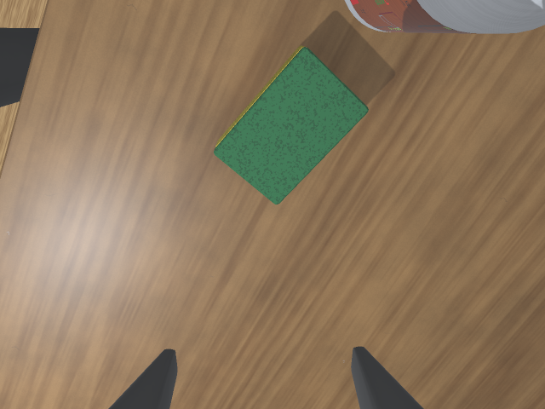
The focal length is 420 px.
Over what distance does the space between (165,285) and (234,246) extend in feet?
0.22

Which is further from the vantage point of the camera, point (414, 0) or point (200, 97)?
point (200, 97)

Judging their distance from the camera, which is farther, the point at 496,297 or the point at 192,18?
the point at 496,297

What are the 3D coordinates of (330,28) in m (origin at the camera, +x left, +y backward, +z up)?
(-0.038, -0.272, 0.114)

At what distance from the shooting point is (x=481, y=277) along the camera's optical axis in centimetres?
35.0

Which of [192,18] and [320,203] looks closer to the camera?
[192,18]

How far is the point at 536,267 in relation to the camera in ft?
1.14

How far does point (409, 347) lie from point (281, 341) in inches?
4.54

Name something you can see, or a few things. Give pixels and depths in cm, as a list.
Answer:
- sponge (289, 126): 26.7 cm

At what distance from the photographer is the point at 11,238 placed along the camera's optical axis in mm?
322

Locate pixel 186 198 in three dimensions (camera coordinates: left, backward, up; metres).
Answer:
(0.065, -0.314, 0.005)

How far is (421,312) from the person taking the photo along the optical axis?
14.25 inches

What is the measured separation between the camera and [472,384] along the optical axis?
0.40 metres

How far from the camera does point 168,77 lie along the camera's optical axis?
0.921 ft

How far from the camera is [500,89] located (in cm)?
29.1

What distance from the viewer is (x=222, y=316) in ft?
1.17

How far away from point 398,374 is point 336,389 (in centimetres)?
5.9

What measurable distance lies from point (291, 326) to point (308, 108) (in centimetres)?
19.4
